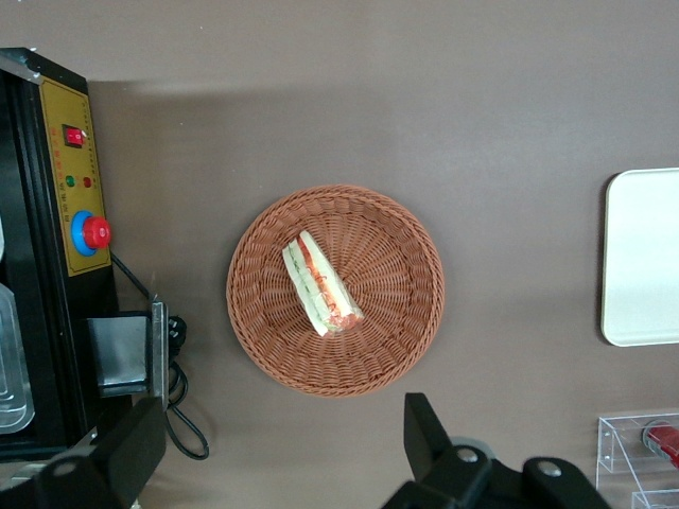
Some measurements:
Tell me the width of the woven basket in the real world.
0.292 meters
